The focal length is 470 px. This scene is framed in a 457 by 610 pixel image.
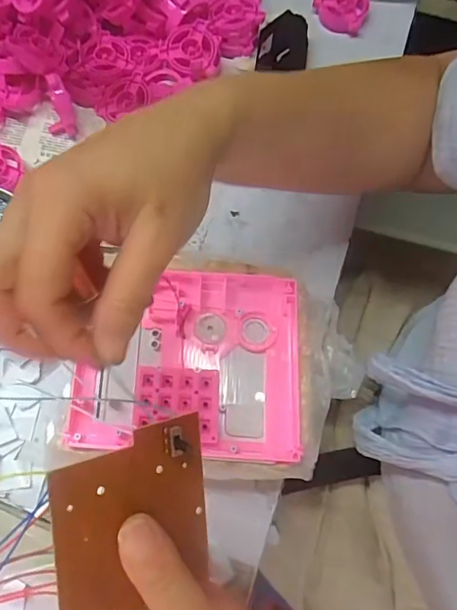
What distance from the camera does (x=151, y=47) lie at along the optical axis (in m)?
0.45

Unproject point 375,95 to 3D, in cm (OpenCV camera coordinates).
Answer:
(8.7, -12.7, 29.5)

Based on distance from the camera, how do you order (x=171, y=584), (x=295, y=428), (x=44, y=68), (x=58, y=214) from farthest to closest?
1. (x=44, y=68)
2. (x=295, y=428)
3. (x=171, y=584)
4. (x=58, y=214)

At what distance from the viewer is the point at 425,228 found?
2.312ft

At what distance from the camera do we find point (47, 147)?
42.9cm

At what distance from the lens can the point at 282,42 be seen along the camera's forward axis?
46.4 cm

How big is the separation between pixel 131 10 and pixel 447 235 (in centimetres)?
51.3

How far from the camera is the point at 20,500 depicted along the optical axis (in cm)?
34.3

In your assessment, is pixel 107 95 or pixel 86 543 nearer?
pixel 86 543

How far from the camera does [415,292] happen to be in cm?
49.6

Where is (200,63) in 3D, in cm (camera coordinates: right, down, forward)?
(-2.7, -22.4, 42.9)

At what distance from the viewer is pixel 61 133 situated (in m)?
0.43

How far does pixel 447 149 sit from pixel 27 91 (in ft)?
1.18

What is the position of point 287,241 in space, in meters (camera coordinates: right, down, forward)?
(0.049, -0.057, 0.424)

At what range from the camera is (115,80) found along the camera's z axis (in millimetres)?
430

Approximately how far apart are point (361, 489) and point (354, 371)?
0.12 m

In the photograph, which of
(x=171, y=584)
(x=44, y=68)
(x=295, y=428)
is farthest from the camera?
(x=44, y=68)

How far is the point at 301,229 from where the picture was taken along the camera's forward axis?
424 millimetres

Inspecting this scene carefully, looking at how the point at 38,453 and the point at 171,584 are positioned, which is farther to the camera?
the point at 38,453

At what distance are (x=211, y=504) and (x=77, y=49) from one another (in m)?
0.42

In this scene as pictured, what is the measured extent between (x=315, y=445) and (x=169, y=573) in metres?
0.17

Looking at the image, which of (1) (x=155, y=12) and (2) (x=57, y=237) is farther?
(1) (x=155, y=12)

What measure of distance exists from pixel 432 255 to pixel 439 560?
52.1cm
